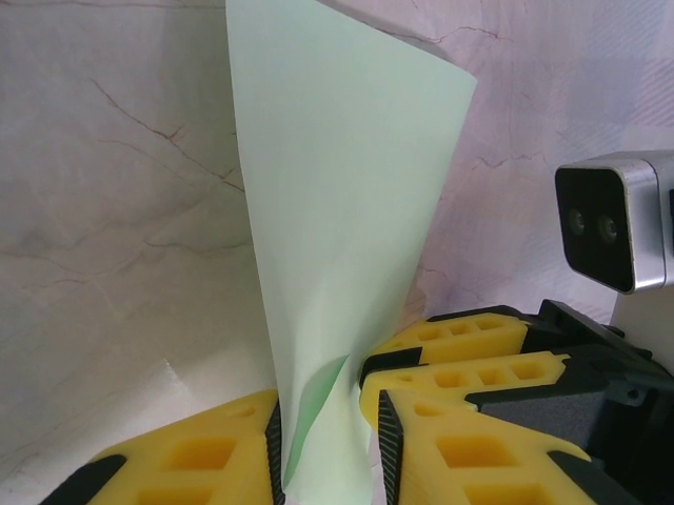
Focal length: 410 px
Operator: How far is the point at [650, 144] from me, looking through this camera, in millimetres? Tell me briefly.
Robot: The point at [650, 144] is at a depth of 389 millimetres.
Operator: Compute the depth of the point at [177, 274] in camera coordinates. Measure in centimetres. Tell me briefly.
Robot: From the lens, the point at [177, 274] is about 9.2 centimetres away.
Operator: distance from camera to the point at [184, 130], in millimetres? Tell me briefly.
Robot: In camera coordinates, the point at [184, 130] has a depth of 84 millimetres.
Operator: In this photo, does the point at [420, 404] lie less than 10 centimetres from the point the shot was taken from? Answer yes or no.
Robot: yes
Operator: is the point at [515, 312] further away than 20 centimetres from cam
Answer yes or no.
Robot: no
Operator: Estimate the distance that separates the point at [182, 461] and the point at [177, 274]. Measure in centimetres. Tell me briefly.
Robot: The distance separating the point at [182, 461] and the point at [177, 274] is roughly 3.9 centimetres.
